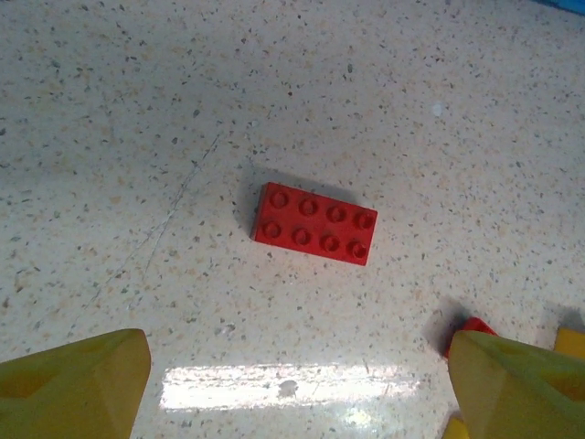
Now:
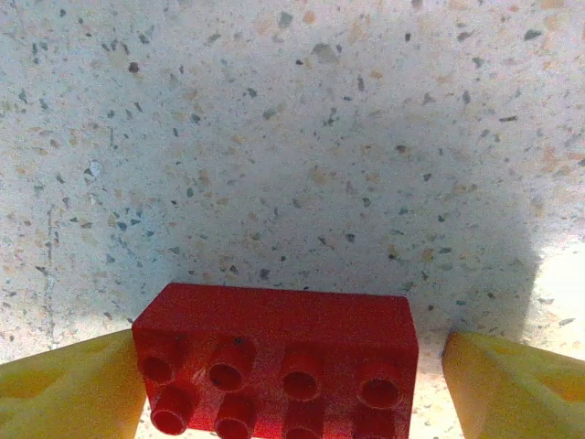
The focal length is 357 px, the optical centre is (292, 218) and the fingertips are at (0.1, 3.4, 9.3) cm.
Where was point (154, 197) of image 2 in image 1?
[277, 143]
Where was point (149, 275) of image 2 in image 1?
[256, 179]
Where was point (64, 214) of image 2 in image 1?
[226, 138]
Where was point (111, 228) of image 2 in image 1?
[248, 151]
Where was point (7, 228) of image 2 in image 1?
[188, 135]
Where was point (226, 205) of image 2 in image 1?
[307, 156]
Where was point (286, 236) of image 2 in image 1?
[327, 176]
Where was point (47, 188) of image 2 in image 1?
[224, 123]
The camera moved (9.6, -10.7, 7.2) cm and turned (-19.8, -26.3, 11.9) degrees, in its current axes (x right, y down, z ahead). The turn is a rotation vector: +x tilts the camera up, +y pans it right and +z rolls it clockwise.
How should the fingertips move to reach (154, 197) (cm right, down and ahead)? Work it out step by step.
In image 1: (277, 143)
Lens distortion: small
Without the rotation = (277, 143) rotated by (19.8, 26.3, -11.9) degrees = (427, -31)
Disparity in x = 427 - 154 = 273 px
Pixels from centre = 427 - 292 = 135 px
Depth = (focal length × move right - pixels from centre × move ahead) / disparity = (357 × 9.6 - 135 × 7.2) / 273 = (3427.2 - 972) / 273 = 2455.2 / 273 = 9.0 cm
Right of the camera = (x - centre x) × depth / focal length = (154 - 292) × 9.0 / 357 = -3.5 cm
Down from the camera = (y - centre y) × depth / focal length = (197 - 218) × 9.0 / 357 = -0.5 cm
Offset = (right, down, depth) - fingertips = (-3.5, -0.5, 9.0) - (0.1, 3.4, 9.3) = (-3.6, -3.9, -0.3) cm
Between the fingers? no
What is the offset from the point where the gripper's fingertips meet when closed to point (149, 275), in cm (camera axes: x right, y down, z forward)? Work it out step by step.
In image 1: (256, 179)
Lens distortion: small
Without the rotation = (256, 179) rotated by (19.8, 26.3, -11.9) degrees = (408, 27)
Disparity in x = 408 - 149 = 259 px
Pixels from centre = 408 - 292 = 116 px
Depth = (focal length × move right - pixels from centre × move ahead) / disparity = (357 × 9.6 - 116 × 7.2) / 259 = (3427.2 - 835.2) / 259 = 2592 / 259 = 10.0 cm
Right of the camera = (x - centre x) × depth / focal length = (149 - 292) × 10.0 / 357 = -4.0 cm
Down from the camera = (y - centre y) × depth / focal length = (275 - 218) × 10.0 / 357 = 1.6 cm
Offset = (right, down, depth) - fingertips = (-4.0, 1.6, 10.0) - (0.1, 3.4, 9.3) = (-4.1, -1.8, 0.7) cm
Between the fingers? maybe
